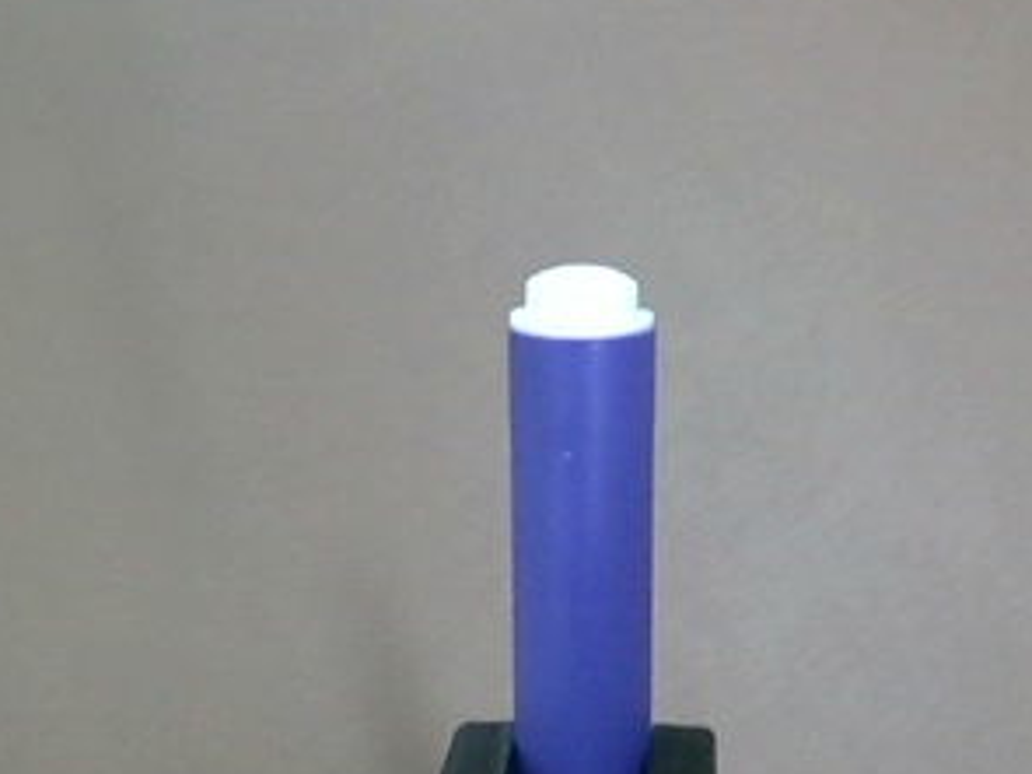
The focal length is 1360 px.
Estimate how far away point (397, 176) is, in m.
0.405
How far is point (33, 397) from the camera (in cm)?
37.9
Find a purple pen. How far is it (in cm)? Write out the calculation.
Pixel: (578, 334)
Edges: (516, 695), (648, 695)
Size in the image = 648 − 516 = 132 px
Physical size ≈ 1.5 cm
Depth = focal length × physical size ÷ size in the image = 1360 × 1.5 ÷ 132 = 15.5 cm
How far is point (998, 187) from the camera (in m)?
0.413
